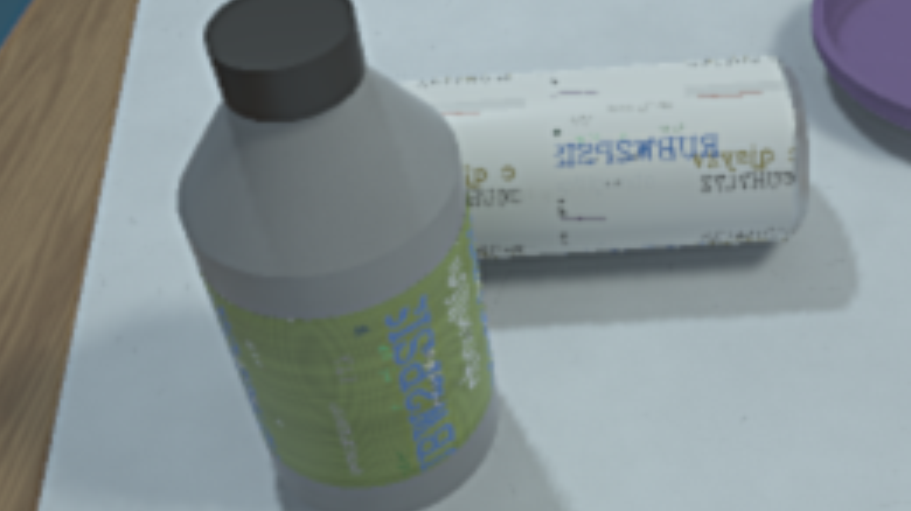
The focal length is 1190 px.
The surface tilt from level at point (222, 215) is 55 degrees.
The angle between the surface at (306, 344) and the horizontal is 90 degrees.
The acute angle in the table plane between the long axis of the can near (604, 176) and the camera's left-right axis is 2 degrees.
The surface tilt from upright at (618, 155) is 44 degrees.
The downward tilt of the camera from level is 46 degrees.
